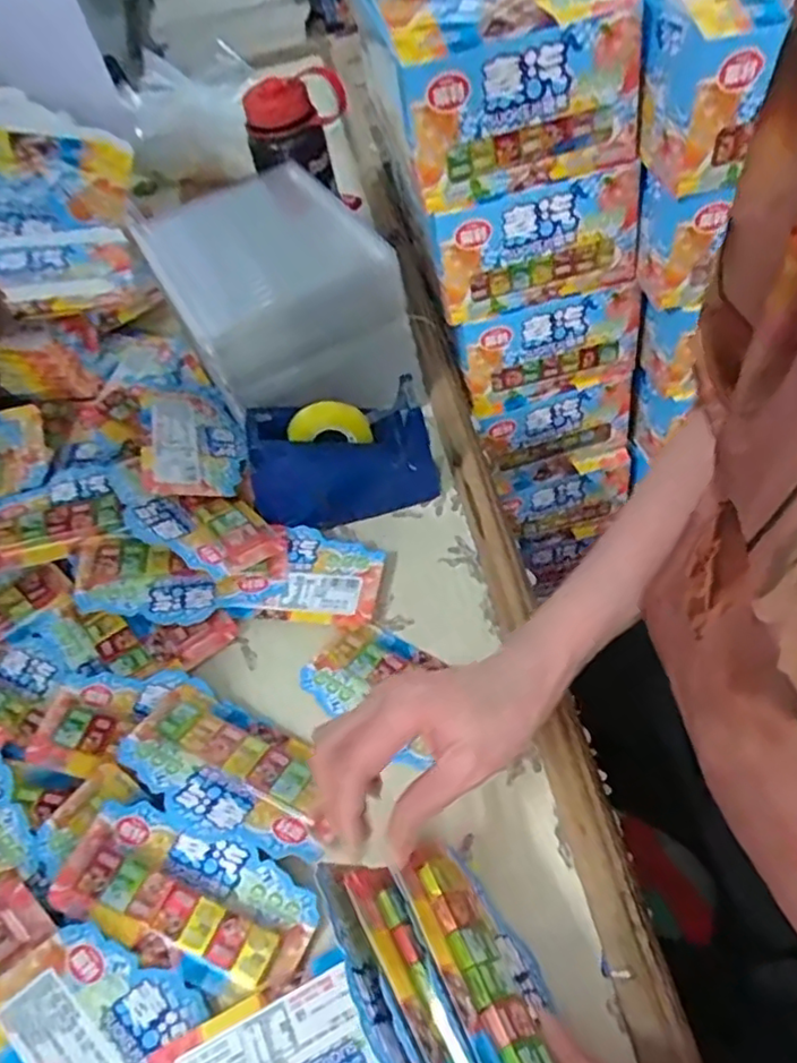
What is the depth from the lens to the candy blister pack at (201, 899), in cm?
38.4
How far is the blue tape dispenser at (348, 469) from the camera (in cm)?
50.7
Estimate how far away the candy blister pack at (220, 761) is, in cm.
41.7
